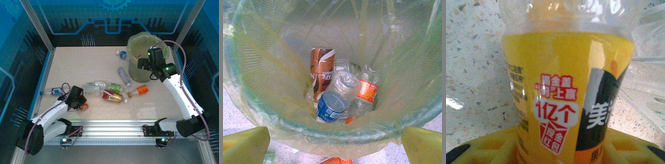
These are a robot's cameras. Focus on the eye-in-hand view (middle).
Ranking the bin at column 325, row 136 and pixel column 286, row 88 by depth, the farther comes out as pixel column 286, row 88.
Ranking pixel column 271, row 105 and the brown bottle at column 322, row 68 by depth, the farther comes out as the brown bottle at column 322, row 68.
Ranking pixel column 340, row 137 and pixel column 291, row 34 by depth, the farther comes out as pixel column 291, row 34.
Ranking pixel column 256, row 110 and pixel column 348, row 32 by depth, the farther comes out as pixel column 348, row 32.
